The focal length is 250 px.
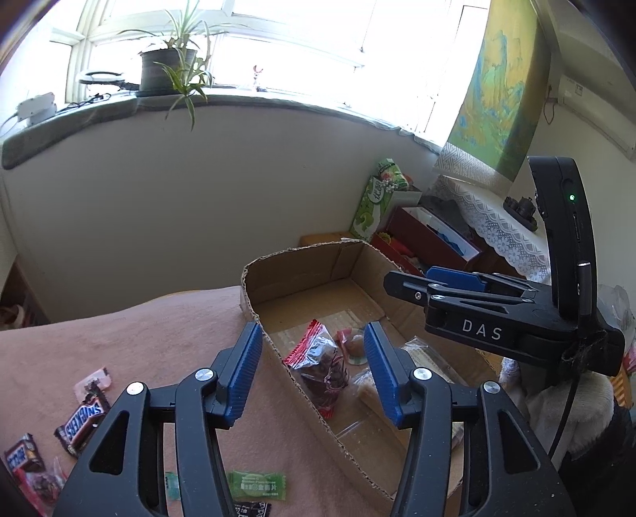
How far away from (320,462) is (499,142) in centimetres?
166.7

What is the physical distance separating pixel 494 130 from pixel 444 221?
2.555 feet

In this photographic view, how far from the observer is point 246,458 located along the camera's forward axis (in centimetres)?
14.3

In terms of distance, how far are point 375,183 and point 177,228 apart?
0.637 m

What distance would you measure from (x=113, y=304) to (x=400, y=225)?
0.988 meters

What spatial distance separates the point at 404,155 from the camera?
2.652 feet

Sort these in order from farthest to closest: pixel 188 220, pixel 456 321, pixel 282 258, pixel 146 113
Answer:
pixel 188 220 > pixel 146 113 > pixel 282 258 > pixel 456 321

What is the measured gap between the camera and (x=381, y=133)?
2.280 feet

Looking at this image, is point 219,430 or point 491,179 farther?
point 491,179

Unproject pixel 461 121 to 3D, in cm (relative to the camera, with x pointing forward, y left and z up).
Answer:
(77.1, -63.0, 60.8)

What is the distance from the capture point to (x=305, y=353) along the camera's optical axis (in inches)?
6.74

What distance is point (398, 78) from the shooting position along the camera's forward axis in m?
1.297

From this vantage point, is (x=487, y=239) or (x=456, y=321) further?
(x=487, y=239)

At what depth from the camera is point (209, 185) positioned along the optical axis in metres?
0.547

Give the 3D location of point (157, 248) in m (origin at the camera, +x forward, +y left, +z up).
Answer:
(0.568, 0.425, 0.043)

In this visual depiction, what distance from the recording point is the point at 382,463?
0.151 m

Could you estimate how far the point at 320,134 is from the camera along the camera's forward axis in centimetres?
61.0

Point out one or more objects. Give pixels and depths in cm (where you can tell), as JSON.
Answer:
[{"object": "red-and-clear snack bag", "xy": [322, 366]}, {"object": "dark red packet", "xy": [24, 457]}, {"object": "pink cloth", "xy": [119, 346], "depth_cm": 17.7}, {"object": "brown cardboard box", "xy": [298, 255], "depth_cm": 25.5}, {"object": "green sachet", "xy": [258, 485]}]
